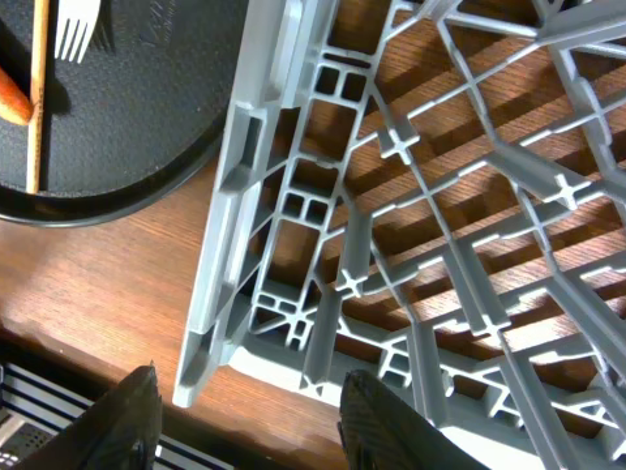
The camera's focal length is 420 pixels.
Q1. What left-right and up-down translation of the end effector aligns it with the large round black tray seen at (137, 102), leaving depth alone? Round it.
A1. Go 7 centimetres left and 4 centimetres up.

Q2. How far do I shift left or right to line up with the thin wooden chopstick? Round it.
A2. I'd say 13 centimetres left.

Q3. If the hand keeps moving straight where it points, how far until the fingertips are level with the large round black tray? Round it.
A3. That'd be 20 centimetres.

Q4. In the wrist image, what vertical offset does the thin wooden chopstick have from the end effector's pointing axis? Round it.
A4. Around 8 centimetres up, I think.

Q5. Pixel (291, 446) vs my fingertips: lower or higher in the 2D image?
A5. In the 2D image, pixel (291, 446) appears lower than the fingertips.

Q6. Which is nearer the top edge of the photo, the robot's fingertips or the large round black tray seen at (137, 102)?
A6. The large round black tray seen at (137, 102) is nearer the top of the photo than the robot's fingertips.

